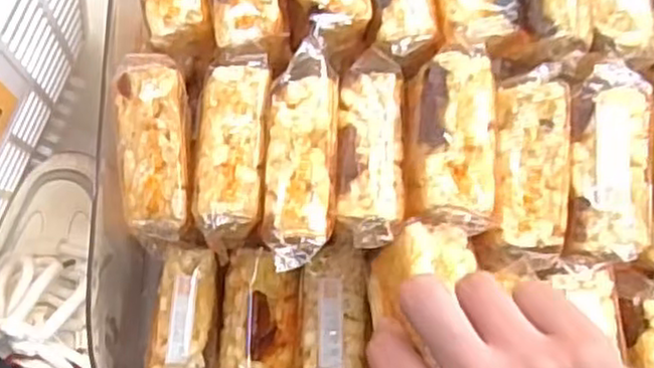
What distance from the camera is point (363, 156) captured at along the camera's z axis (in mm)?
349

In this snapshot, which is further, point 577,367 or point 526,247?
point 526,247

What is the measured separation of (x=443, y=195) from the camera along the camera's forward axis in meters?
0.338

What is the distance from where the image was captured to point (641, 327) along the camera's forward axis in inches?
14.02

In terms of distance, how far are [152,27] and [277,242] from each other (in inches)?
4.97

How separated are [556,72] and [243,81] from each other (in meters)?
0.142

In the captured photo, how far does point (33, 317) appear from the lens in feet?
1.213

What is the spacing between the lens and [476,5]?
360mm

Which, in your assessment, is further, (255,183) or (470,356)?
(255,183)

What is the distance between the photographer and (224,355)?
1.261ft

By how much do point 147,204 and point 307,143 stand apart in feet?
0.274

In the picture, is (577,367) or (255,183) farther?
(255,183)

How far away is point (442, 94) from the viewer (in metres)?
0.346

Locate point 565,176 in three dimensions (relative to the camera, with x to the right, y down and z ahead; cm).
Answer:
(10.4, -0.2, 35.6)

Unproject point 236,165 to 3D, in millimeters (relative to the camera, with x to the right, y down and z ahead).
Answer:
(-45, -9, 336)

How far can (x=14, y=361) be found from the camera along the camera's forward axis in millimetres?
348

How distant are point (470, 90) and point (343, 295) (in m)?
0.121

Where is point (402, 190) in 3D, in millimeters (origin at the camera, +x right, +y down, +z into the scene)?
(32, 4, 348)

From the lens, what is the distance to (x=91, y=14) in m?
0.485

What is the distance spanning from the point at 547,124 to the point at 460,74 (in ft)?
0.153

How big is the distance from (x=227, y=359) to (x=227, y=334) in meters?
0.014
